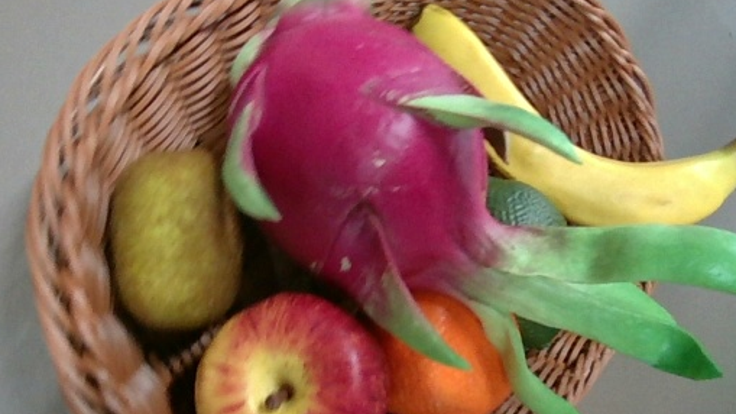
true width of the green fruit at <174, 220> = 4.6 cm
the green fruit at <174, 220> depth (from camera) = 19.3 cm
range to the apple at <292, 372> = 20.1 cm
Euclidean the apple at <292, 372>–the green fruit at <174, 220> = 6.7 cm
